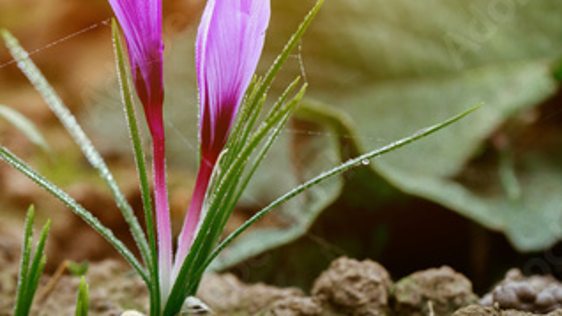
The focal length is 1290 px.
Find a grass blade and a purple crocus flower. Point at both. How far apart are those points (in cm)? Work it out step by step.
Grass blade: pixel (136, 154), depth ~ 23.8 cm
Purple crocus flower: pixel (136, 11), depth ~ 23.8 cm
Gap in the image plane ~ 2.7 cm
Depth gap = 23.8 - 23.8 = 0.0 cm
Straight-line distance = sqrt(gap in the image plane**2 + depth gap**2) = sqrt(2.7**2 + 0.0**2) = 2.7 cm
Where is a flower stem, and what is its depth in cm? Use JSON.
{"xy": [161, 212], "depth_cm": 24.5}
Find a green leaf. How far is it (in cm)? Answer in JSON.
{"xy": [23, 168], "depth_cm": 23.7}
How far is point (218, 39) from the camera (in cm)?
23.4
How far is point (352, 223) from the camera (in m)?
0.299
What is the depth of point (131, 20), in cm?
24.0
